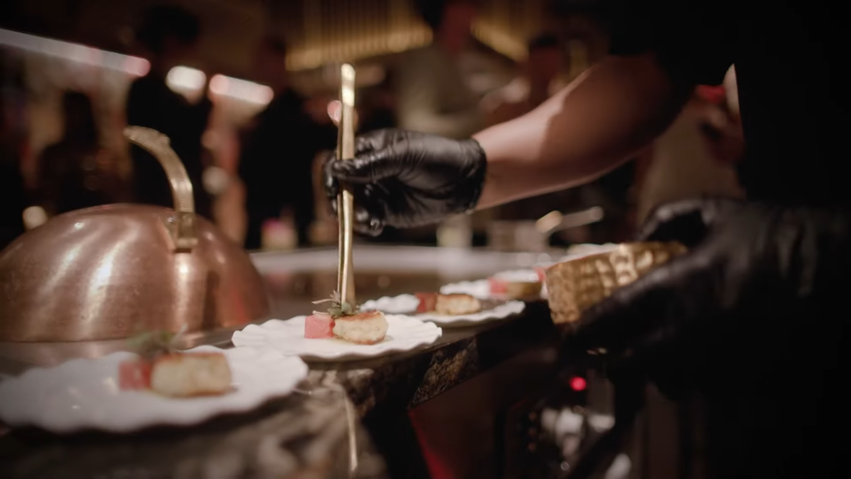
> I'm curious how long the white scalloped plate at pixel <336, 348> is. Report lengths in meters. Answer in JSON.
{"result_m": 0.154}
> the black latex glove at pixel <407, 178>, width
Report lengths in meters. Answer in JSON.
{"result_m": 0.093}
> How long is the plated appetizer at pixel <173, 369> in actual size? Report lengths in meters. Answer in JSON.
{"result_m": 0.062}
